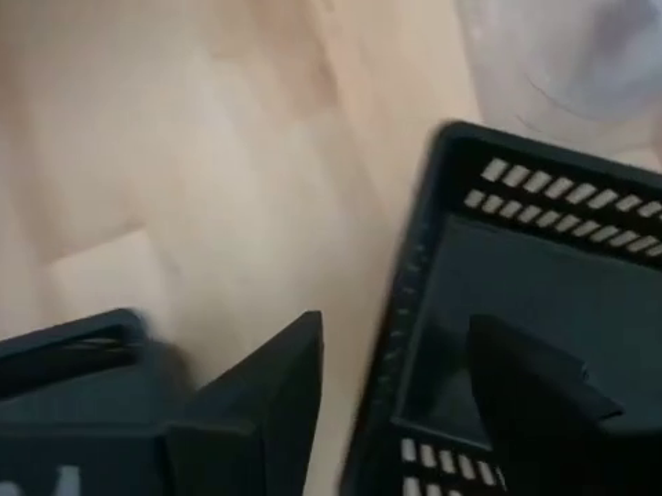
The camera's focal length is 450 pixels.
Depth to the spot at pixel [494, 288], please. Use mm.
The spot at pixel [494, 288] sits about 172mm away.
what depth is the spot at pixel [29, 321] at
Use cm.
Approximately 18.8cm.
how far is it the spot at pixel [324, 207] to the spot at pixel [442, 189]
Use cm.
That's roughly 5.6cm.
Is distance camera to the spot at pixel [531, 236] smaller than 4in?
nope
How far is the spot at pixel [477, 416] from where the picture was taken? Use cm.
Its depth is about 16.7cm.
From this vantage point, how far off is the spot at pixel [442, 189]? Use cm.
The spot at pixel [442, 189] sits about 14.3cm away.
